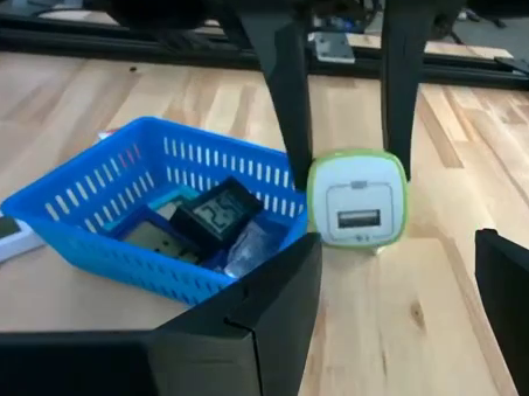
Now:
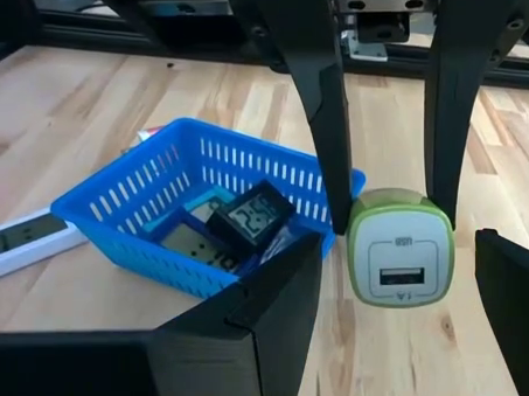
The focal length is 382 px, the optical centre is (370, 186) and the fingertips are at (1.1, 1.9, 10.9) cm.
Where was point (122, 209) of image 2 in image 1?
[80, 209]
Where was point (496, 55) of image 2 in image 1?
[443, 20]
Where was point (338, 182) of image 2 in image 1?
[298, 145]
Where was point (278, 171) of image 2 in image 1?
[244, 167]
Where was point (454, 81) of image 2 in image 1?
[403, 42]
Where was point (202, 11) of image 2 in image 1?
out of view
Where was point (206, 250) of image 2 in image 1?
[170, 247]
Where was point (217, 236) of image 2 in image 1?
[182, 233]
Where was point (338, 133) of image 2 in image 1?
[296, 97]
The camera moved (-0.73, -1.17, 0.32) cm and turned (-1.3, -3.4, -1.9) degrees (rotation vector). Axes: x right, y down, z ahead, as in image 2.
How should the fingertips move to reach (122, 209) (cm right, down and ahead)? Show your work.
In image 1: (80, 209)
Lens distortion: small
Without the rotation = (80, 209) rotated by (1.3, 3.4, 1.9) degrees = (114, 191)
Disparity in y = 191 − 209 = -18 px
Pixels from centre = 191 − 186 = 5 px
Depth = (focal length × move down − pixels from centre × move ahead) ÷ disparity = (382 × (-1.17) − 5 × 0.32) ÷ (-18) = (-446.94 − 1.6) ÷ (-18) = -448.54 ÷ (-18) = 24.9 cm
Right of the camera ≈ -16.4 cm
Down from the camera ≈ 1.5 cm
Offset = (right, down, depth) − fingertips = (-16.4, 1.5, 24.9) − (1.1, 1.9, 10.9) = (-17.5, -0.4, 14.0) cm
Would the fingertips close on that exact spot? no
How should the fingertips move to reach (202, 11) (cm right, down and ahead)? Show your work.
In image 1: out of view, so can't triangulate
Estimated depth ≈ 13.1 cm
Right of the camera = (x − centre x) × depth ÷ focal length = (202 − 370) × 13.1 ÷ 382 = -5.8 cm
Down from the camera = (y − centre y) × depth ÷ focal length = (11 − 186) × 13.1 ÷ 382 = -6.0 cm
Offset = (right, down, depth) − fingertips = (-5.8, -6.0, 13.1) − (1.1, 1.9, 10.9) = (-6.9, -7.9, 2.2) cm
Would the fingertips close on that exact spot? no
